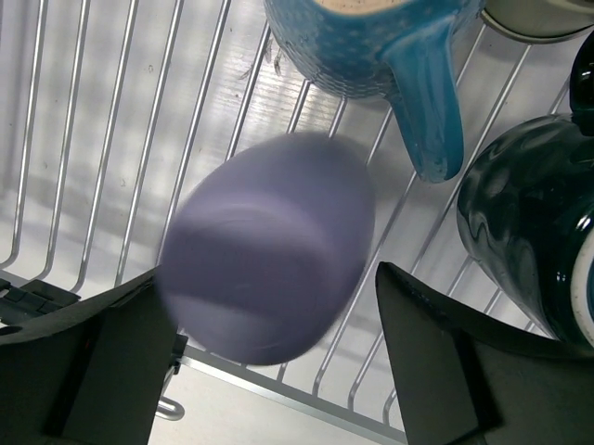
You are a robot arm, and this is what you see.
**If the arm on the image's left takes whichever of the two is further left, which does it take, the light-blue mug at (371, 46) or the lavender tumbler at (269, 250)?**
the lavender tumbler

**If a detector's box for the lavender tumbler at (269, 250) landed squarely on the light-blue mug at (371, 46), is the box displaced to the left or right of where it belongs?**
right

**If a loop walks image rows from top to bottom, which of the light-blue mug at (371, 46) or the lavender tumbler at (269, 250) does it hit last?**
the lavender tumbler

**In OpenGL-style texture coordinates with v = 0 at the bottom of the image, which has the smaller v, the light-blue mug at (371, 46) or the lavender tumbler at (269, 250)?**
the lavender tumbler

